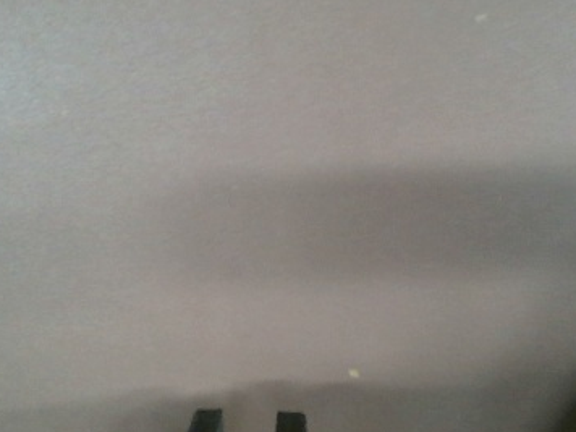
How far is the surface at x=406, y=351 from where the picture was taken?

18.3 cm

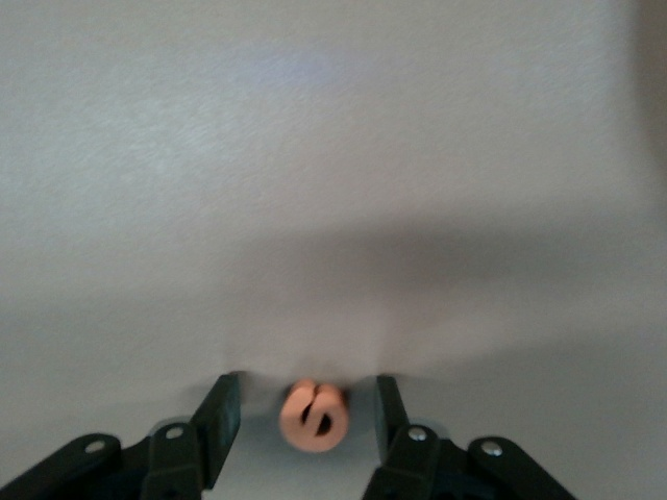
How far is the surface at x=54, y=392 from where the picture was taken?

16.0 cm

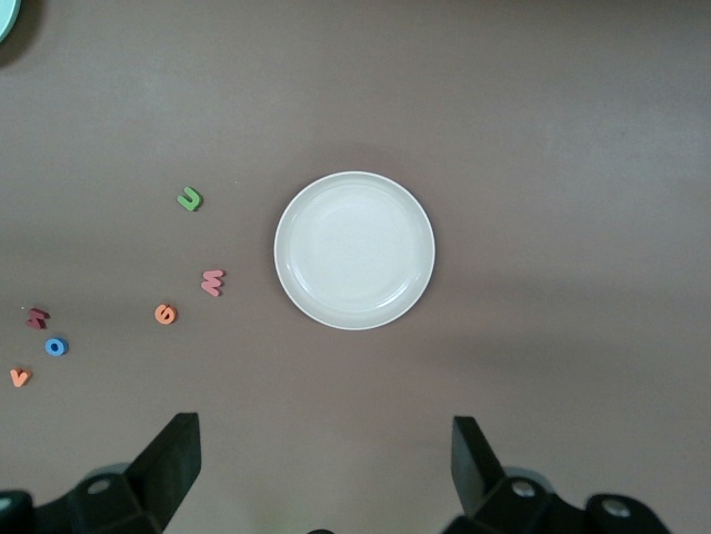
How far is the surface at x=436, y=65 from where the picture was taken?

50.7 cm

